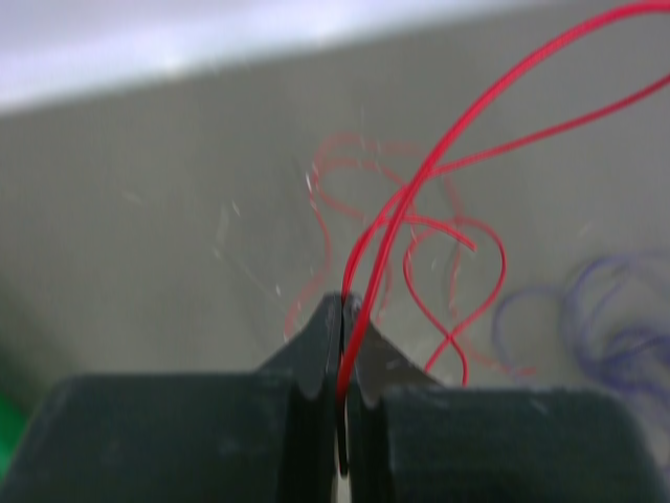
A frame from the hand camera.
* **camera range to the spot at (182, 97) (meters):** 0.309
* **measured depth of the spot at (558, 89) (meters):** 0.356
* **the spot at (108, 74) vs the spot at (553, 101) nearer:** spot at (108, 74)
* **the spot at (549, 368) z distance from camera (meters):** 0.325
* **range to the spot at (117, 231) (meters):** 0.292
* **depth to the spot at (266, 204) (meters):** 0.308
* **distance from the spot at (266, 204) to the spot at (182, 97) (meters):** 0.104
